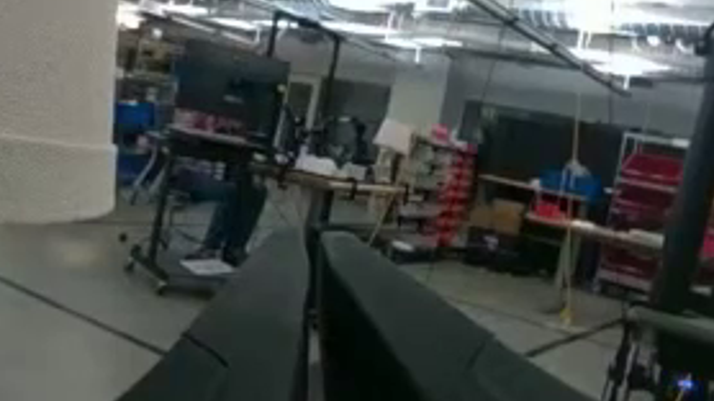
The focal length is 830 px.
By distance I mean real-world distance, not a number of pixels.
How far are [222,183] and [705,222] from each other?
4329 mm

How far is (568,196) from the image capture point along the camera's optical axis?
17.615 feet

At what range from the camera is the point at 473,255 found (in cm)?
544.0

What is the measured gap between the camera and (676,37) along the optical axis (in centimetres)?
527.8

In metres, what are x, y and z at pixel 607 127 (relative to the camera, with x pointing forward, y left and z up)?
(5.383, -1.521, 0.467)

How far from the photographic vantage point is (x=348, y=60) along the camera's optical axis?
17.680 feet

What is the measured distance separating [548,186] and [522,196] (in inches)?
6.54

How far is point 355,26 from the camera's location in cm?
535.5

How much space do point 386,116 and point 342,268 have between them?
5.333m

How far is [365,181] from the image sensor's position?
5183 mm

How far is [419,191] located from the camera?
17.726ft

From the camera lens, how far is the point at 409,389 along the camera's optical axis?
70mm

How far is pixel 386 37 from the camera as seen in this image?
5369 mm

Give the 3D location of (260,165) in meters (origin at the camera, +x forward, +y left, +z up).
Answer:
(5.149, 0.609, 0.219)

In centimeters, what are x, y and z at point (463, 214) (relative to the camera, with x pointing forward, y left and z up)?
(541.8, -64.7, -7.6)

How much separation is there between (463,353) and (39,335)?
3.701 meters
